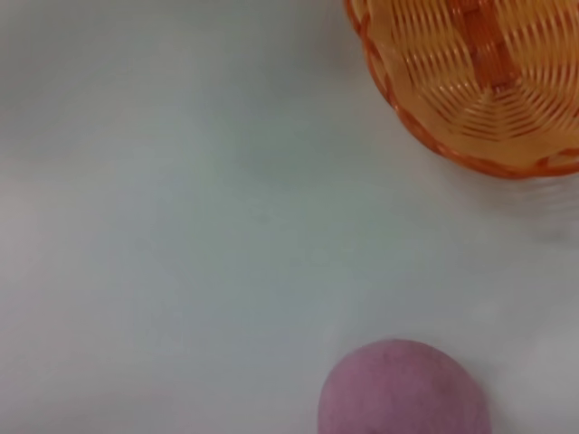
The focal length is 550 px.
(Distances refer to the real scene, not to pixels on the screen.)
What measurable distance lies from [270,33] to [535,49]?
0.124 meters

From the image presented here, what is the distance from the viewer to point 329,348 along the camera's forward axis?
236mm

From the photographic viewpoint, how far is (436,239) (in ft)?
0.795

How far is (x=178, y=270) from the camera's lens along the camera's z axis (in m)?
0.253

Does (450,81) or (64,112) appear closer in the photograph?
(450,81)

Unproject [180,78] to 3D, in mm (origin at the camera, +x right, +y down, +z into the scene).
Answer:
(-58, -71, 278)

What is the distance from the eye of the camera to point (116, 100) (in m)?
0.280

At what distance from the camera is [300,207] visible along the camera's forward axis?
25.4 cm

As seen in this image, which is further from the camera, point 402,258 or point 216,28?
point 216,28

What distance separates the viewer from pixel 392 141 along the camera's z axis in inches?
10.08

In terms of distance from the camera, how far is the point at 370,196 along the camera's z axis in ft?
0.822

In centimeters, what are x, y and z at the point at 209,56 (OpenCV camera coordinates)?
(-4.4, -8.2, 27.9)

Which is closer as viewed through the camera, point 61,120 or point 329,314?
point 329,314

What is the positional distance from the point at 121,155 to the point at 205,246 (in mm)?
65

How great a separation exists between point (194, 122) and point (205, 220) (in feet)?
0.166

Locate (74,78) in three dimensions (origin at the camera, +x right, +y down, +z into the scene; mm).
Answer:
(-114, -73, 286)

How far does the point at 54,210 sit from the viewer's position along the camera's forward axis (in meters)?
0.269

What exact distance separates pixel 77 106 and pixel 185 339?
13.3 centimetres

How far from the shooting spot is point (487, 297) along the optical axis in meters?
0.234

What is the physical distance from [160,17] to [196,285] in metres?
0.143
